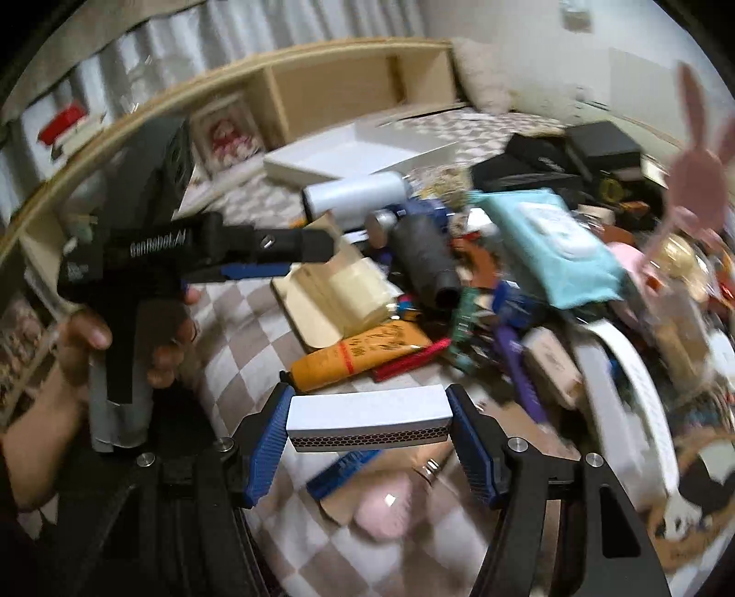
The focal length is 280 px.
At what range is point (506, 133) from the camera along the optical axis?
59.3 centimetres

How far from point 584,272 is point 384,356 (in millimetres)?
161

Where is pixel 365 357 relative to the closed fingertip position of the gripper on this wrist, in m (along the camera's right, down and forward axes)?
(-0.005, -0.007, 0.068)

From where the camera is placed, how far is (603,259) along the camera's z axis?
0.169 meters

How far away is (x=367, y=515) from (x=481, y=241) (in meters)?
0.227

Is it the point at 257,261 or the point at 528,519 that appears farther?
the point at 257,261

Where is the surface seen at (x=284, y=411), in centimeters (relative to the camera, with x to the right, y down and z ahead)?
(-3.3, 3.7, 10.2)

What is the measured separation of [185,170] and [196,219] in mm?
119

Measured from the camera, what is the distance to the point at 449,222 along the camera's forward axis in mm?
294

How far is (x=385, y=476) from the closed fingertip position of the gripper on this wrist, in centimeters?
5.3

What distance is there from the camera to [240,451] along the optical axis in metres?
0.071

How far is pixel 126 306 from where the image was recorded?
97 millimetres

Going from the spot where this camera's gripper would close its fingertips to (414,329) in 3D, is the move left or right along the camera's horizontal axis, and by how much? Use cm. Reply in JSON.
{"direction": "right", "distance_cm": 3.2}

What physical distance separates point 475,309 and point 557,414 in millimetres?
99

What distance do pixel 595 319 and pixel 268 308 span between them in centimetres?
28.1

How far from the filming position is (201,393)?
21.9cm

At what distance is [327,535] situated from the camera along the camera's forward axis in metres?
0.129

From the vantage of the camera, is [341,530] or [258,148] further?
[258,148]

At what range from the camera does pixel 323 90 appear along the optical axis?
735mm

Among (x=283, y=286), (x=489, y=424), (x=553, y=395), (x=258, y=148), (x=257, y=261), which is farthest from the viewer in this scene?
(x=258, y=148)

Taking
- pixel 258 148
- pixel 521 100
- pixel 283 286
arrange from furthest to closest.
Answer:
pixel 521 100 → pixel 258 148 → pixel 283 286

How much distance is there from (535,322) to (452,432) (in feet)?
0.408

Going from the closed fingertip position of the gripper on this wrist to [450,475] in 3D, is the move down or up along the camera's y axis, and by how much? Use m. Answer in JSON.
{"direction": "down", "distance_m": 0.060}

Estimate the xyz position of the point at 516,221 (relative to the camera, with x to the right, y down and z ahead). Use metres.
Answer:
(0.115, -0.075, 0.194)

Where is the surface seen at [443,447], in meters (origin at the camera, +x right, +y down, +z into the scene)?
(0.043, 0.078, 0.151)

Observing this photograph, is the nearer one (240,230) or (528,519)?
(528,519)

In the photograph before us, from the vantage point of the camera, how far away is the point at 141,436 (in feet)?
0.408
